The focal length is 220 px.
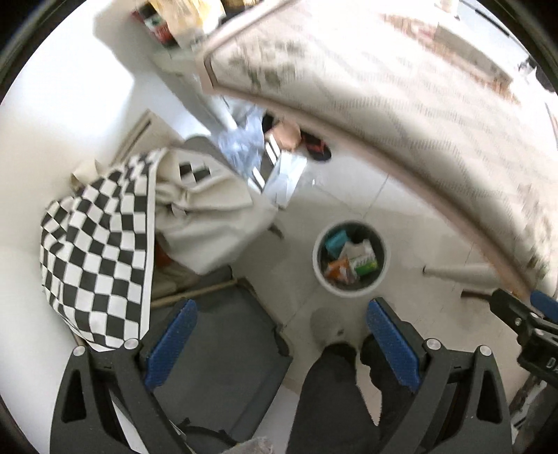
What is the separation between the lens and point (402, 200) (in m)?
0.865

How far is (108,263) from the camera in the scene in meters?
0.345

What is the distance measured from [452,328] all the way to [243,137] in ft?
4.319

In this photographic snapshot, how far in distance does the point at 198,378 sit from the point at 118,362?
42.4 cm

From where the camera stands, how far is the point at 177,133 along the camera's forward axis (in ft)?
2.051

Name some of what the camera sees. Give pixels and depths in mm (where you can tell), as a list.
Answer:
- orange wrapper [335, 269]: 687 mm
- white round bin [349, 293]: 609 mm
- teal box [337, 241]: 705 mm
- grey chair seat [216, 349]: 488 mm
- table leg [453, 271]: 558 mm
- checkered cloth [94, 262]

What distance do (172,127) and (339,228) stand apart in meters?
0.674

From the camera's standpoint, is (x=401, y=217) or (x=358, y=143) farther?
(x=401, y=217)

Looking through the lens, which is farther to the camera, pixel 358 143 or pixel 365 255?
pixel 365 255

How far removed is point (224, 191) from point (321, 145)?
63.0 centimetres

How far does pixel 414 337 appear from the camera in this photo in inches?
2.70

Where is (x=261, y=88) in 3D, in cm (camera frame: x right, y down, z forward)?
(-2.9, -23.2, 27.9)

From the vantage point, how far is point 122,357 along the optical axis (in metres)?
0.053

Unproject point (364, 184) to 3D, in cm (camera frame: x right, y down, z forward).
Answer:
(38.2, -23.5, 90.6)

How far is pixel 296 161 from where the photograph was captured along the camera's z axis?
37.60 inches

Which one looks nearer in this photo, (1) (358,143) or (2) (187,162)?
(1) (358,143)

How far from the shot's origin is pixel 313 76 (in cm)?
22.7

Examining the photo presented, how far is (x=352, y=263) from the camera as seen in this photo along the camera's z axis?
64.6 centimetres
